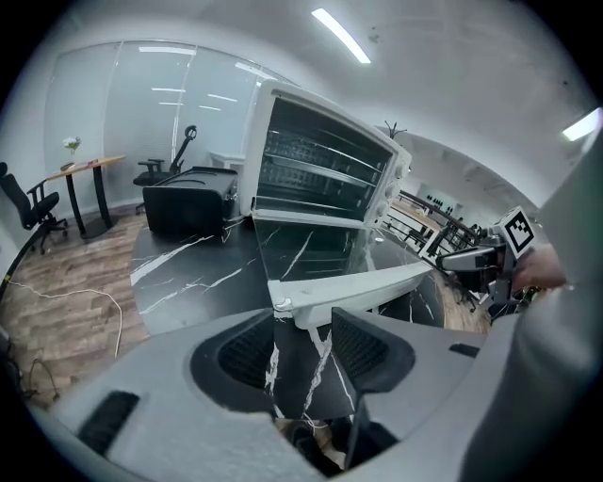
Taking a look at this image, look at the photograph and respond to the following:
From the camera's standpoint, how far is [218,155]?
4.900 feet

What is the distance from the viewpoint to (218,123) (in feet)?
5.483

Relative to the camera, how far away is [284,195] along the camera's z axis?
1.140 feet

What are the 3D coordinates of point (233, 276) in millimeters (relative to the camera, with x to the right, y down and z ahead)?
(-89, 48, 174)

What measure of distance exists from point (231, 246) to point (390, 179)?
1.388 ft

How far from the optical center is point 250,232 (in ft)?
0.894

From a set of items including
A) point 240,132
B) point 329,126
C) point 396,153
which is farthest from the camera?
point 240,132

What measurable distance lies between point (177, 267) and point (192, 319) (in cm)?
8.1

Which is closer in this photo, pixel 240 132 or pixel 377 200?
pixel 377 200

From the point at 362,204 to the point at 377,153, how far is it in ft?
0.504

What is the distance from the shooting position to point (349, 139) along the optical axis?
0.283 meters

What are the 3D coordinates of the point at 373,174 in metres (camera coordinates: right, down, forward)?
(0.207, -0.187, 0.358)

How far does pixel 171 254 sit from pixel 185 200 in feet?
0.289

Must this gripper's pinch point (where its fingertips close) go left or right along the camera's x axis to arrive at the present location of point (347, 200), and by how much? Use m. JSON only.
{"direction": "right", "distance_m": 0.135}

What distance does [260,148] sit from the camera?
21.6cm

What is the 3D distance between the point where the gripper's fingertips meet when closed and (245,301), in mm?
83

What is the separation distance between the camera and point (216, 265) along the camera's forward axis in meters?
0.180

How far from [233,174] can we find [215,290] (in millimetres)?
356

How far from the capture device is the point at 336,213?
41.8 cm

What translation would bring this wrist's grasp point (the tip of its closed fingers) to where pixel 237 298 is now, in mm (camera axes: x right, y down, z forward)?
(-80, 14, 39)

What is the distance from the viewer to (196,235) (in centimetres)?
21.8

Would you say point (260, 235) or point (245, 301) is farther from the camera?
point (260, 235)

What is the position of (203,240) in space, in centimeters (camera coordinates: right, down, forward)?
(-16.5, 0.1, 21.3)

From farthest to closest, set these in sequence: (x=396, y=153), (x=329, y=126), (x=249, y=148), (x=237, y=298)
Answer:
(x=396, y=153)
(x=329, y=126)
(x=249, y=148)
(x=237, y=298)

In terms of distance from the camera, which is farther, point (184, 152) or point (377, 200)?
point (184, 152)

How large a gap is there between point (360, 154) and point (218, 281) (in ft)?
1.350
